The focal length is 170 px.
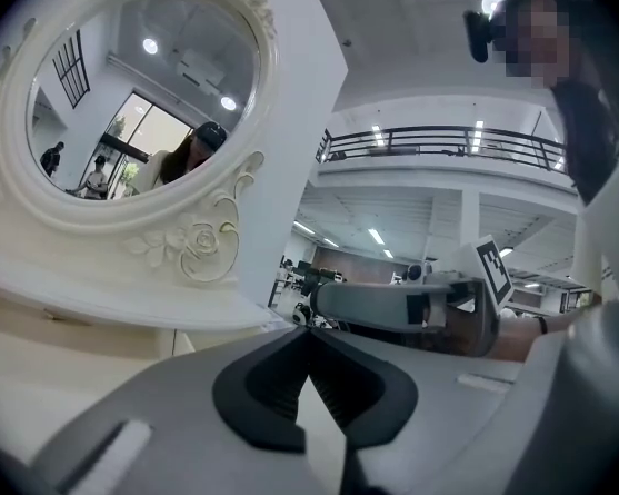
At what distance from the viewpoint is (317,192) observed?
137.07 inches

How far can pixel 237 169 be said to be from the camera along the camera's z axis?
31.8cm

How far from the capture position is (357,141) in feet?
10.025

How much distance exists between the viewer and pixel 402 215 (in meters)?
3.572

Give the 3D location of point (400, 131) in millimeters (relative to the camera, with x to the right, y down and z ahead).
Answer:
(1739, -2206, 2586)

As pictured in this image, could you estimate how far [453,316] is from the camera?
103mm

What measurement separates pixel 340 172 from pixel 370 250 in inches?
129.08

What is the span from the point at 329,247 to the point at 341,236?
1.984 feet

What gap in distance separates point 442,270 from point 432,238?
4864mm

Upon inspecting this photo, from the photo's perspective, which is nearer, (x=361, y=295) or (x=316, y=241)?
(x=361, y=295)

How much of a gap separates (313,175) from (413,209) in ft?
7.232

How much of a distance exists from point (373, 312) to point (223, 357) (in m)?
0.090

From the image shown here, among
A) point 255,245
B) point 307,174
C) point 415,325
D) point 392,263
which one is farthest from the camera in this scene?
point 392,263

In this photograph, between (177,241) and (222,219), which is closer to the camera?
(177,241)

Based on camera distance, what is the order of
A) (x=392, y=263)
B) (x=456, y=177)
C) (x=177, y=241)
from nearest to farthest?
(x=177, y=241) < (x=456, y=177) < (x=392, y=263)

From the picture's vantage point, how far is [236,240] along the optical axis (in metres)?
0.348

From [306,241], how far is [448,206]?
398.5cm

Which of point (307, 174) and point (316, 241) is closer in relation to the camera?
point (307, 174)

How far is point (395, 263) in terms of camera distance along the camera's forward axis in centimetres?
507.3

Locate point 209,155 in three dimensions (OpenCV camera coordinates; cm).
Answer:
(-19.2, -17.8, 27.0)

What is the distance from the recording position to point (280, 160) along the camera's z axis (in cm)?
44.5

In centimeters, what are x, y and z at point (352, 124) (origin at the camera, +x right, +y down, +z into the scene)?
(103.8, -295.3, 340.3)

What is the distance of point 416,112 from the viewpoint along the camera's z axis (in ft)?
8.295
